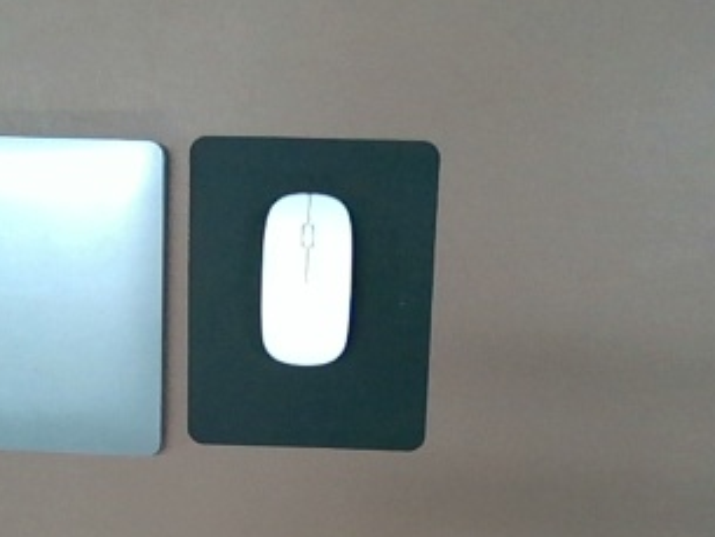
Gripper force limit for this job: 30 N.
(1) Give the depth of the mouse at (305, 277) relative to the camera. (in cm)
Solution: The mouse at (305, 277) lies at roughly 60.0 centimetres from the camera.
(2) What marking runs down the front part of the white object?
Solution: A thin dark line runs down its middle, with a small scroll wheel set into it.
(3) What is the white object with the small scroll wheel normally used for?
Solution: moving a computer's cursor and clicking
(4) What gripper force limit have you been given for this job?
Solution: The gripper force limit is 30 N.
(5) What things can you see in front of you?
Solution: a mouse, a dark mat, part of a silver laptop
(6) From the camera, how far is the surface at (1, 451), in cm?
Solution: Seen from the camera, the surface at (1, 451) lies at a depth of 60.5 centimetres.
